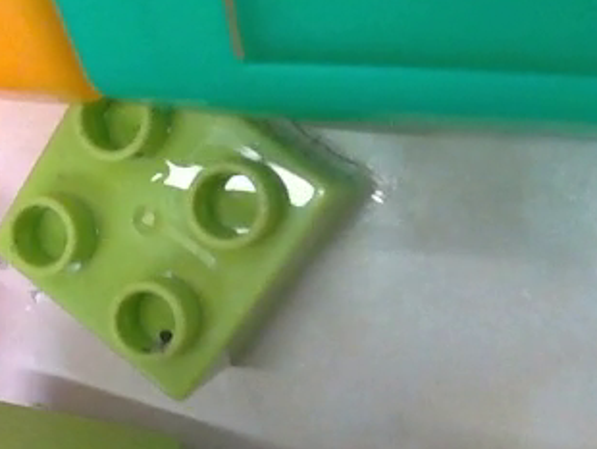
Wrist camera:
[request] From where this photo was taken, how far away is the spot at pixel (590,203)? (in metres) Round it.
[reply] about 0.09m
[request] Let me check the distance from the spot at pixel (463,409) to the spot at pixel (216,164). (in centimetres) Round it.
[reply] about 5cm
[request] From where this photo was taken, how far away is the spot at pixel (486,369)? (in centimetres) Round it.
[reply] about 10cm
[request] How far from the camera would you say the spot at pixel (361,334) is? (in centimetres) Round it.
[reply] about 10cm
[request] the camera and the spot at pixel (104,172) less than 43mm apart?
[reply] no
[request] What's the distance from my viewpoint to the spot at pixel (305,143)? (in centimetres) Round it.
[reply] about 9cm
